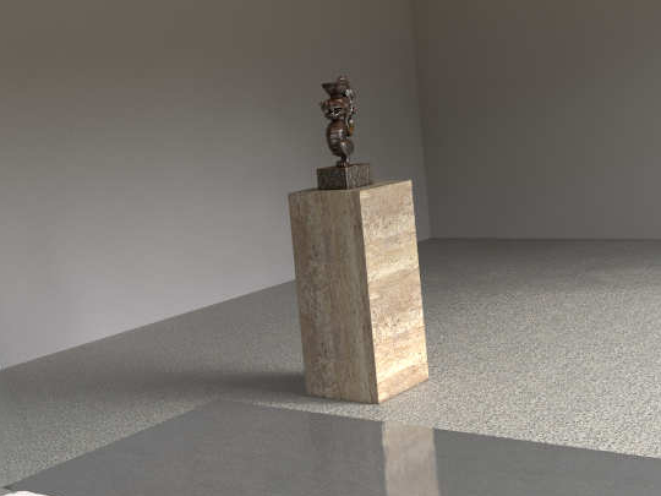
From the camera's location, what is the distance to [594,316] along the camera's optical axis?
4.67m

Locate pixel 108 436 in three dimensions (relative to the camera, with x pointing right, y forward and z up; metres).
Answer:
(-0.71, 3.46, -0.60)

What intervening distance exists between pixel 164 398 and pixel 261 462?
84 centimetres

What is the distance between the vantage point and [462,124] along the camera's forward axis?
7.19m

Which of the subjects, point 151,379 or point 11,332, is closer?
point 151,379

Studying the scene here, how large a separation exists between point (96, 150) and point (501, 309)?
197 cm

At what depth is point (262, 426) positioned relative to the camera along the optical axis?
11.3ft

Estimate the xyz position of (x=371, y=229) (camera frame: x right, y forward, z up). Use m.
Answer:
(0.13, 3.57, 0.06)

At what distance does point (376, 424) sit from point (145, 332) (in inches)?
76.0

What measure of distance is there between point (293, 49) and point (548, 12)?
65.8 inches

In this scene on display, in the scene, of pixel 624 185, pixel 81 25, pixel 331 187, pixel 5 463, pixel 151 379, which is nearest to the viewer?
pixel 5 463

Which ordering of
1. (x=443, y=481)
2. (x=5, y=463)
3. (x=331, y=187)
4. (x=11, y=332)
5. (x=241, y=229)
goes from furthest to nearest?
(x=241, y=229), (x=11, y=332), (x=331, y=187), (x=5, y=463), (x=443, y=481)

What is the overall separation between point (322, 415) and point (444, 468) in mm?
642

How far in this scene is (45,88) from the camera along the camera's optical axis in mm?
4681

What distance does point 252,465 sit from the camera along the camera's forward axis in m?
3.10

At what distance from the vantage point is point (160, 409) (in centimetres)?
373

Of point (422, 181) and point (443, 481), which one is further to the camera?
point (422, 181)

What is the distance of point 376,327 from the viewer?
359 centimetres

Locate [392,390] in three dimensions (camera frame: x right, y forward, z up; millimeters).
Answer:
(199, 3674, -464)

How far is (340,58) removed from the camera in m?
6.59

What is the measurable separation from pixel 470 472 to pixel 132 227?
265cm

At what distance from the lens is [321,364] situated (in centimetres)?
372

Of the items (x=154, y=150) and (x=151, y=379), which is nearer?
(x=151, y=379)
